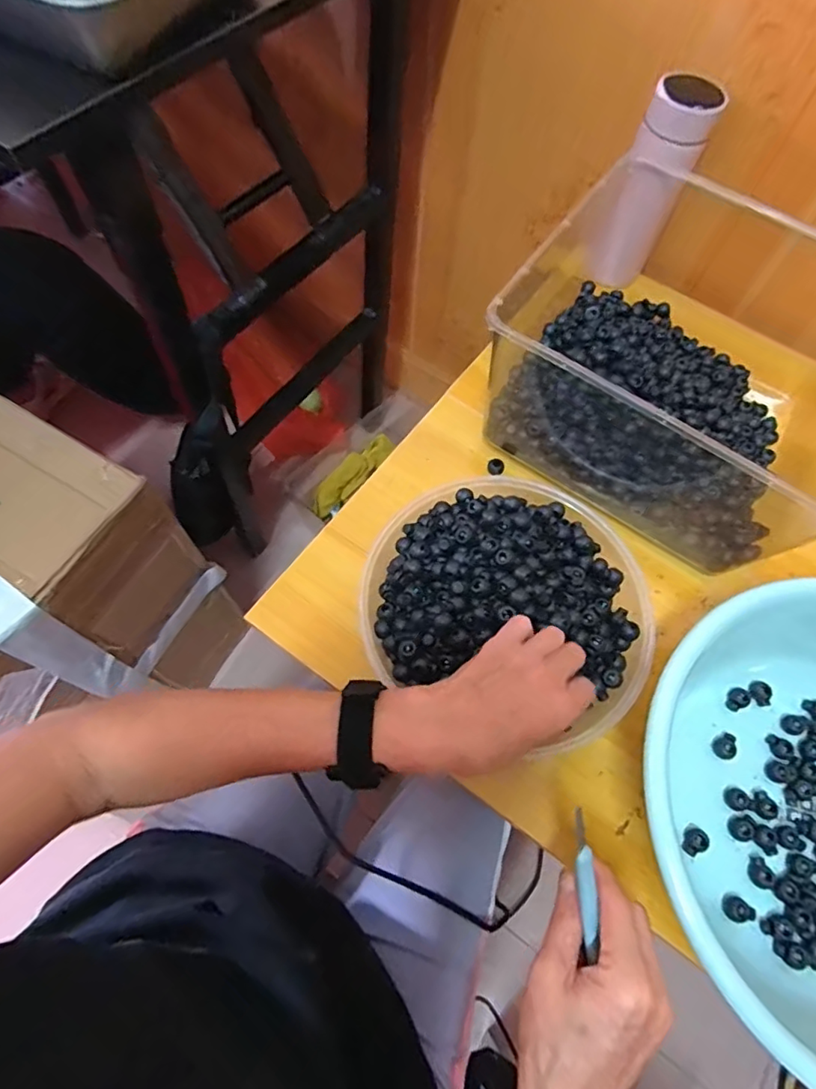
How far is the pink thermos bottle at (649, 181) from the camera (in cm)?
57.6
